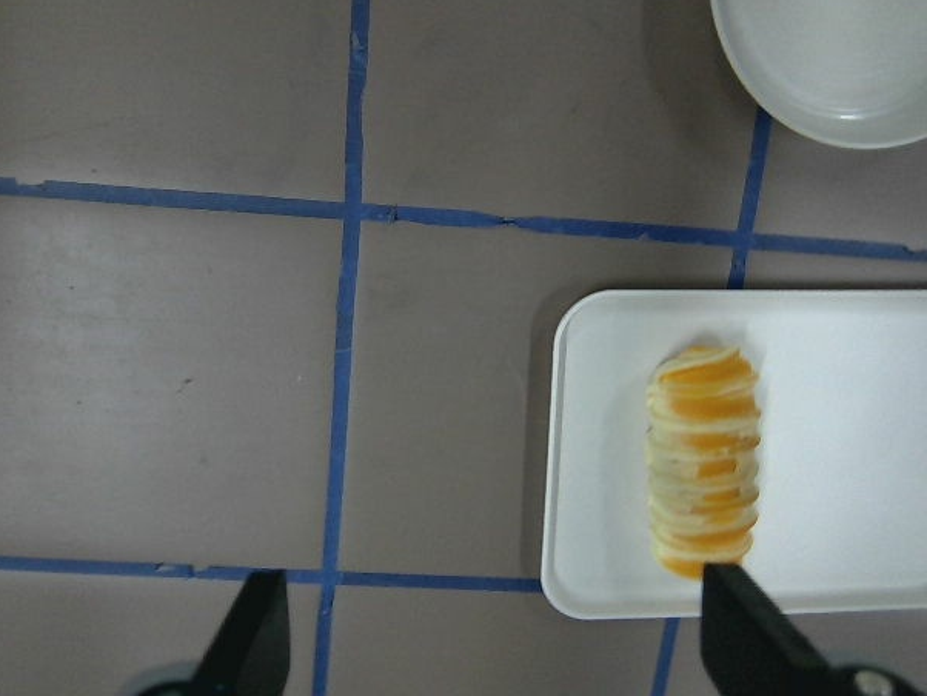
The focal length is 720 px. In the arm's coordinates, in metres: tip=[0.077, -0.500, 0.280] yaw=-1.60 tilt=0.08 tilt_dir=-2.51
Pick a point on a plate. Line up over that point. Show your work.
Plate: at (839, 358)
Going straight down, the gripper lands at: (435, 341)
Gap right in the picture ≈ 0.256 m
Gap up in the picture ≈ -0.018 m
Picture right, in the arm's axes = (cos(yaw), sin(yaw)) = (cos(-1.60), sin(-1.60)) = (-0.029, -1.000)
Picture up, in the arm's axes = (-sin(yaw), cos(yaw)) = (1.000, -0.029)
Move = gap right · picture right + gap up · picture up = 0.256 · (-0.029, -1.000) + (-0.018) · (1.000, -0.029) = (-0.025, -0.255) m
New position = tip + move = (0.077, -0.500) + (-0.025, -0.255) = (0.052, -0.755) m
Length of the move = √((-0.025)² + (-0.255)²) = 0.256 m
Lined up before moving (within 0.02 m)? 0.256 ≥ 0.02, so no
